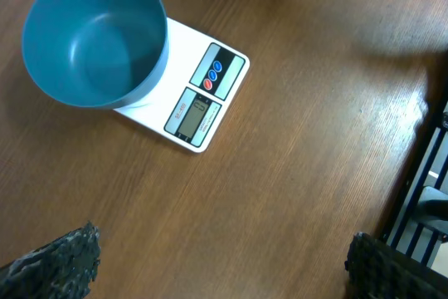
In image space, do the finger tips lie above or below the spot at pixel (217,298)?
In the photo, the finger tips are above the spot at pixel (217,298).
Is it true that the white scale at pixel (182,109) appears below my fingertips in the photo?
No.
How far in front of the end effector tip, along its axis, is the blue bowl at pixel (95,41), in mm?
320 mm ahead.
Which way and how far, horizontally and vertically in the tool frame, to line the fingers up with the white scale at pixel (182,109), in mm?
Go 62 mm left and 39 mm down.
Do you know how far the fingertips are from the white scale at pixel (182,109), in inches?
That's about 11.5 in.
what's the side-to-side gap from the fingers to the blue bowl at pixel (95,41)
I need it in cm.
18.0 cm left.
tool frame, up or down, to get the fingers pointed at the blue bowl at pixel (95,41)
The gripper should go up.
